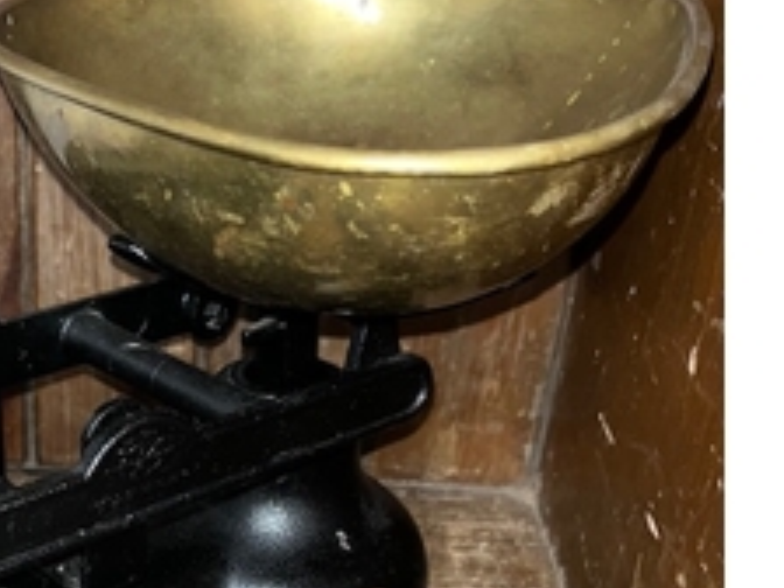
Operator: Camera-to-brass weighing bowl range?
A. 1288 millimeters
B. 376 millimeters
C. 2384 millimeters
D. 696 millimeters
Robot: D
